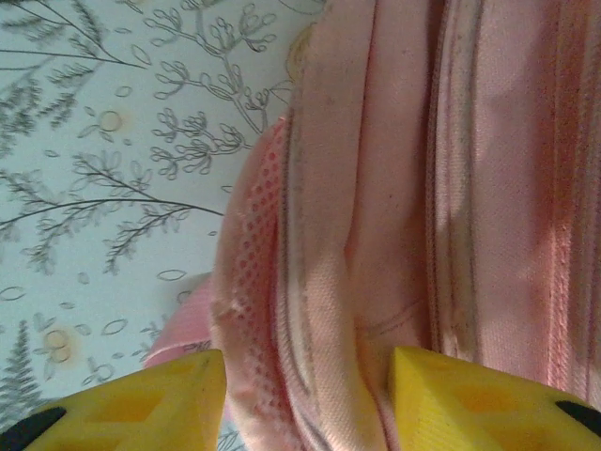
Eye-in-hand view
Can you tell how far the spot at pixel <401, 31> is from the camera?
Close to 8.2cm.

Can you tell how far the spot at pixel <320, 85> is from the camera?
Close to 7.9cm.

Can you tell how far the spot at pixel <180, 256> is from the camera?
Close to 15.3cm.

